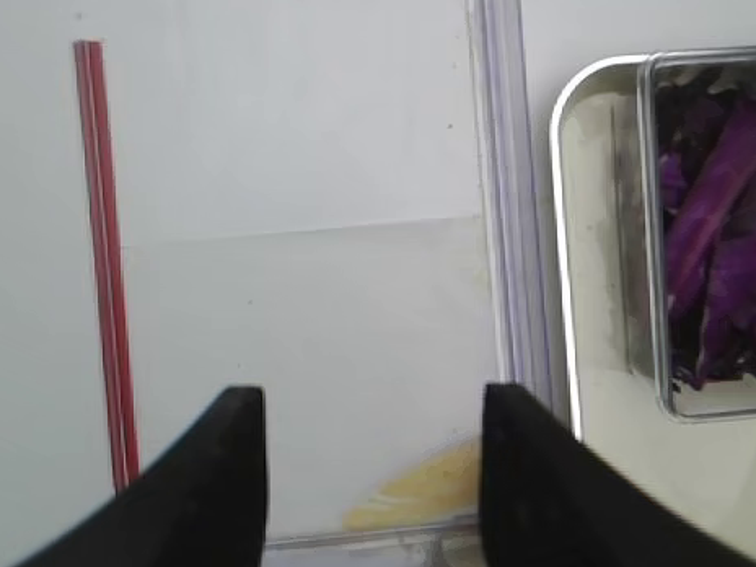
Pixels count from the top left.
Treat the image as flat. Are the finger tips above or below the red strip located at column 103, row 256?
Below.
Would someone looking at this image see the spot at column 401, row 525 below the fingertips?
Yes.
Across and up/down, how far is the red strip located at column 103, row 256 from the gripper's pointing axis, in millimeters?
109 millimeters to the left, then 49 millimeters down.
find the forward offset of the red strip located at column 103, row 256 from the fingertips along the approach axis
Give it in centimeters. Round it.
21 centimeters.
